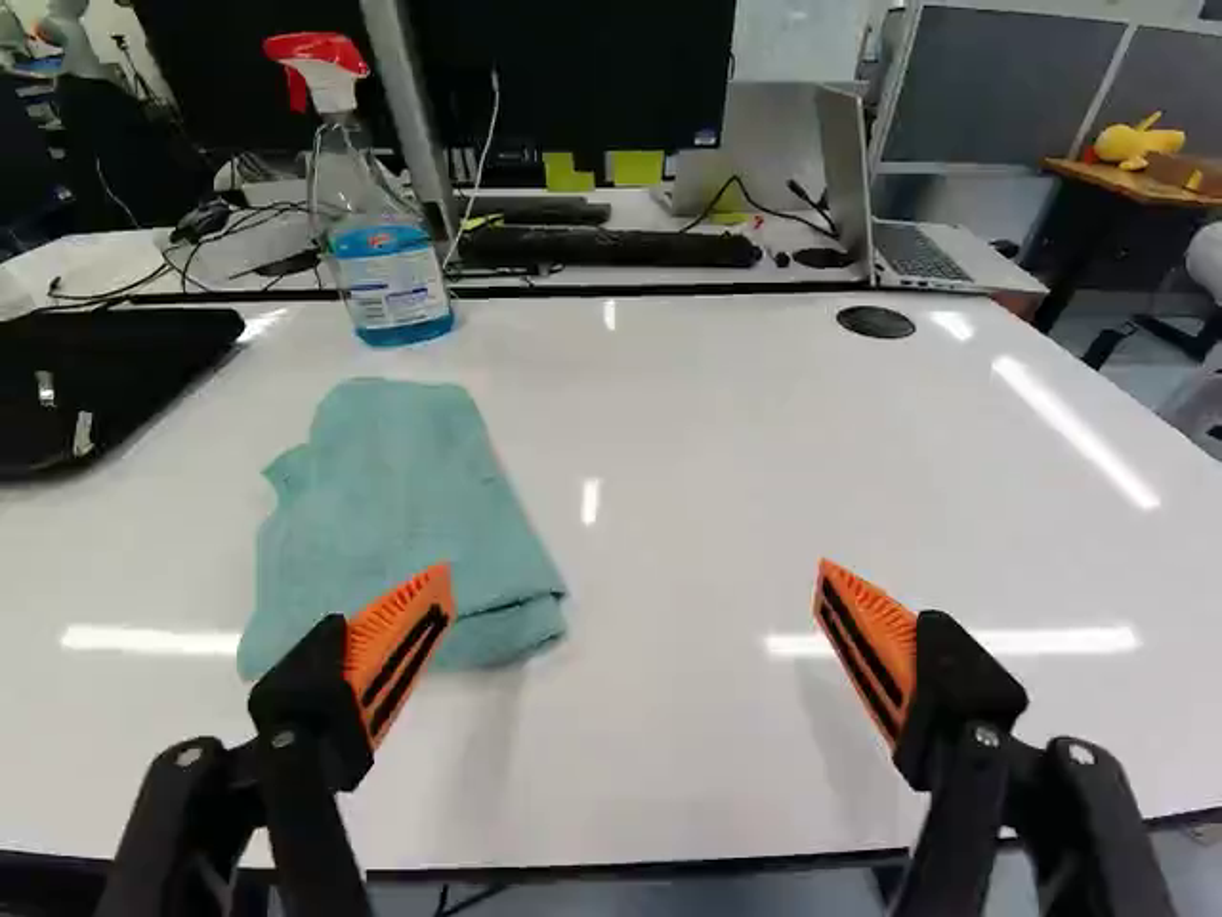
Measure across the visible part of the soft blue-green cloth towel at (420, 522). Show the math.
Real size ≈ 15.9 cm
Endpoints: (261, 531), (524, 517)
Size in the image = √((524 - 261)² + (531 - 517)²) = 263 px
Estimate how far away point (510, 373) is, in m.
0.468
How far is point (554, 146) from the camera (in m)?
0.551
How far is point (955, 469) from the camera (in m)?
0.358
